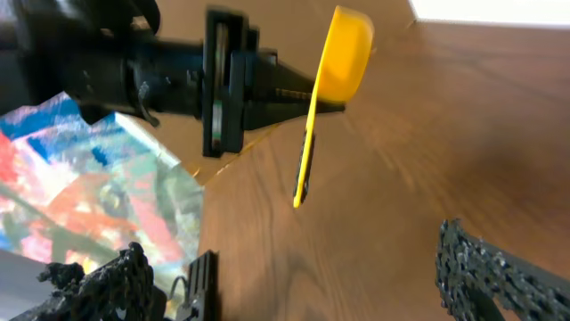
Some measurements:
Prompt: Is the spot at 250,19 more distant from the camera than 130 cm?
Response: No

Prompt: What's the depth of the spot at 306,233 in this frame? (in centimetres)
Response: 49.2 cm

Prompt: I'm checking: the spot at 500,134 further than 21 cm from the camera?
Response: Yes

